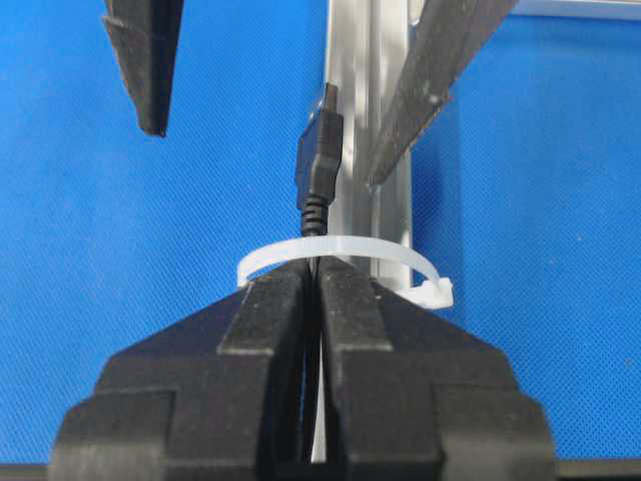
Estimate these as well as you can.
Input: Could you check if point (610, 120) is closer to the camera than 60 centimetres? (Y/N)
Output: Y
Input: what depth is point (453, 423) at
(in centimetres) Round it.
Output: 8
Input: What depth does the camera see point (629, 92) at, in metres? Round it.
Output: 0.26
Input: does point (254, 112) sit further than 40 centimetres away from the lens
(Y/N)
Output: N
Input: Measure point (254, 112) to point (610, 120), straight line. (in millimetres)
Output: 137
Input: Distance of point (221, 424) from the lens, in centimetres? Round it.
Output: 8
